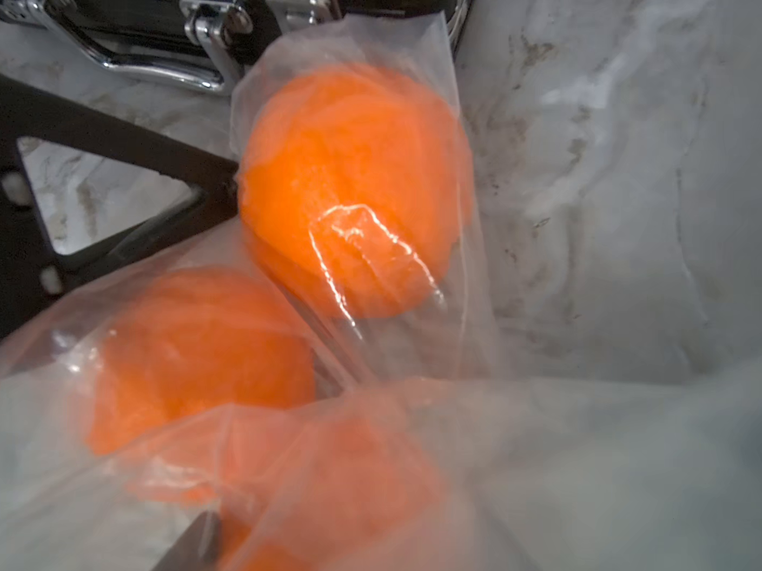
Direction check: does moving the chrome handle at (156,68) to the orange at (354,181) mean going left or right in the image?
Right
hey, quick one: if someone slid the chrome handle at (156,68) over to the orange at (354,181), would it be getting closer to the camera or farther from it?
Closer
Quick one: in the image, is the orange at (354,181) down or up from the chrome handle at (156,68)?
Down
